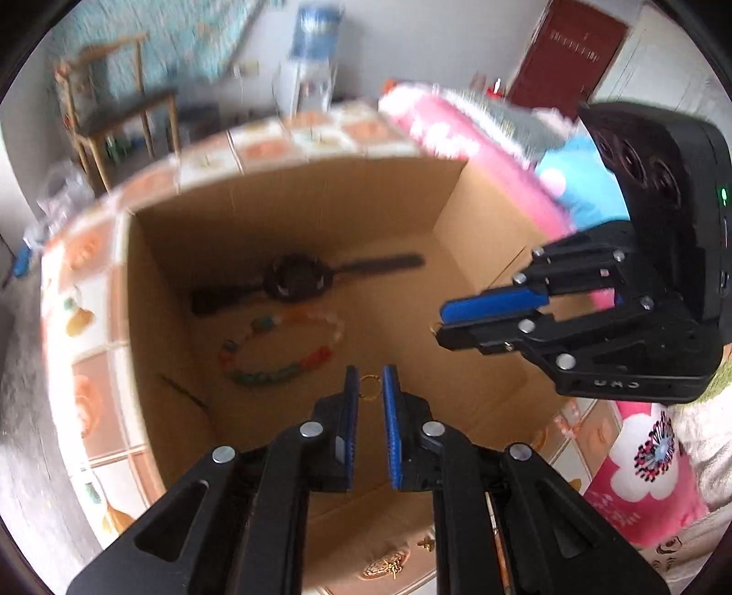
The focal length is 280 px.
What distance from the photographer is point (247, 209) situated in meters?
0.182

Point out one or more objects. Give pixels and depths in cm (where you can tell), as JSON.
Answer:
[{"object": "orange-and-white tile-pattern cloth", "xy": [92, 321]}, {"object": "wooden chair", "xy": [119, 115]}, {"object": "black watch", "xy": [295, 279], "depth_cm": 24.0}, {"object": "open cardboard box", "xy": [320, 206], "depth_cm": 21.7}, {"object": "small gold ring earring", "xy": [368, 388]}]

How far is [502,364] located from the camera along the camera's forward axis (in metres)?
0.262

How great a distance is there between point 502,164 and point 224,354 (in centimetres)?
52.6

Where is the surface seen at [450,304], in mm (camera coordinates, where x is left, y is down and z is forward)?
(-47, -2, 152)

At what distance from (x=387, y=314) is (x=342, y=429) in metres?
0.183

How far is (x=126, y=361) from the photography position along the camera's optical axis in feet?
0.282

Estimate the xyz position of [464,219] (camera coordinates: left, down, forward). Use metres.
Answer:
(-0.106, -0.096, 0.280)

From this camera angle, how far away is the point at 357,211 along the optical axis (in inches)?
9.62

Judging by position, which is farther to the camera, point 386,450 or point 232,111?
point 232,111

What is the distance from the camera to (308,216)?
22.0cm

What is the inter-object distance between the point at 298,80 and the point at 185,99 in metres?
0.634

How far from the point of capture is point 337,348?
0.232m

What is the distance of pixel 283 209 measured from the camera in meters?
0.200

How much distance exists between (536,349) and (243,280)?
9.18 inches

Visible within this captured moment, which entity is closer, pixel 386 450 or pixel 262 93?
pixel 386 450

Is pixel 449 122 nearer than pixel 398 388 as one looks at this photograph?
No

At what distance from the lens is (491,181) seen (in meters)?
0.231
